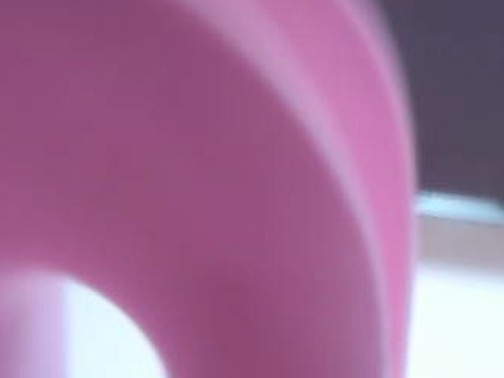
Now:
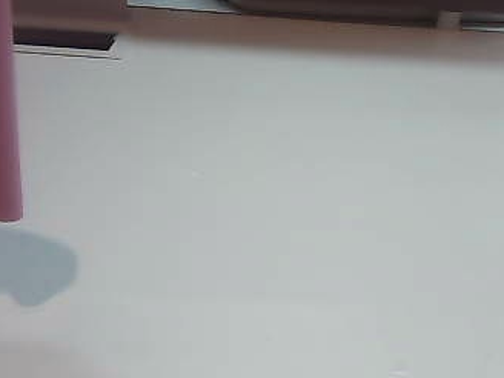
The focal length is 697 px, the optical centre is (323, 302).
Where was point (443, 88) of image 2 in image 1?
out of view
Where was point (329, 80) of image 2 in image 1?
out of view
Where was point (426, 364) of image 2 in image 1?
out of view
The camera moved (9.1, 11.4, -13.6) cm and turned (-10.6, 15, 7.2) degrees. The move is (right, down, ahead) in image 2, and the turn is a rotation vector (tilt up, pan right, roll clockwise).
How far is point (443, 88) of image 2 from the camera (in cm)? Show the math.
In image 1: out of view, so can't triangulate
Depth: about 60.1 cm
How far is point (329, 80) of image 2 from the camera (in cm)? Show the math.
In image 1: out of view, so can't triangulate
Depth: about 59.6 cm
